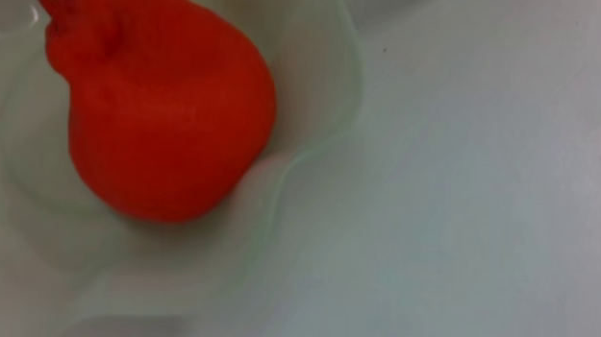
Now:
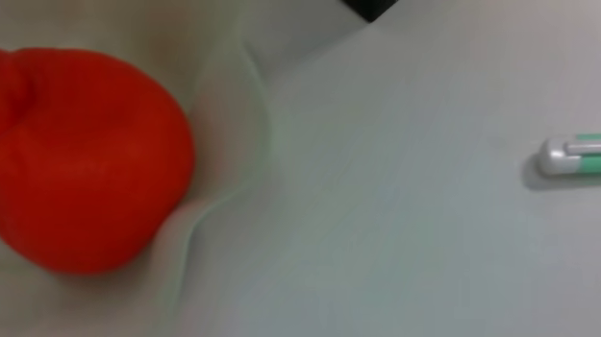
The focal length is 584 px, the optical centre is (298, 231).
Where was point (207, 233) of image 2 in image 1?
[277, 189]
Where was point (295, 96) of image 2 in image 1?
[373, 54]
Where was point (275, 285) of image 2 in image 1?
[345, 245]
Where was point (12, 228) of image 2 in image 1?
[95, 167]
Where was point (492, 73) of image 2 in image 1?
[582, 38]
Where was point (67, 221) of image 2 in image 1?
[151, 163]
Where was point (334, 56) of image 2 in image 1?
[415, 14]
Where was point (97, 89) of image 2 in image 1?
[183, 32]
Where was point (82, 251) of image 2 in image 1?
[162, 195]
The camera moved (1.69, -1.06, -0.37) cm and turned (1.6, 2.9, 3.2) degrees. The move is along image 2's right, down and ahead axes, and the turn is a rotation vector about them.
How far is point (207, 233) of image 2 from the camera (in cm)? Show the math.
Match in image 1: (277, 189)
Lens distortion: small
Without the rotation = (277, 189) rotated by (-1.6, -2.9, -3.2) degrees = (246, 207)
Disparity in x = 246 - 207 = 39 px
Pixels from centre = 246 - 298 = -52 px
Depth = (focal length * move right - pixels from centre * move ahead) / disparity = (584 * 1.69 - (-52) * (-0.37)) / 39 = (986.96 - 19.24) / 39 = 967.72 / 39 = 24.8 cm
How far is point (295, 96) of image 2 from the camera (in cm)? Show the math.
Match in image 1: (373, 54)
Lens distortion: small
Without the rotation = (373, 54) rotated by (-1.6, -2.9, -3.2) degrees = (333, 69)
Disparity in x = 333 - 295 = 38 px
Pixels from centre = 333 - 298 = 35 px
Depth = (focal length * move right - pixels from centre * move ahead) / disparity = (584 * 1.69 - 35 * (-0.37)) / 38 = (986.96 - (-12.95)) / 38 = 999.91 / 38 = 26.3 cm
